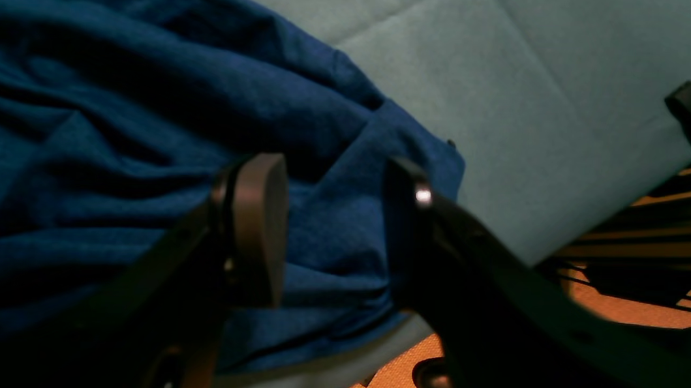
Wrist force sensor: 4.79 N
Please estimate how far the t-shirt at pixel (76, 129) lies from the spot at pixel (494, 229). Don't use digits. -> twenty-two centimetres
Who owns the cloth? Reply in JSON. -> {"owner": null, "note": "can't tell from the photo"}
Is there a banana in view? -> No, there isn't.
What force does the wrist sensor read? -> It reads 4.79 N.
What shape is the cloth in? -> It is an irregular, crumpled shape with soft folds.
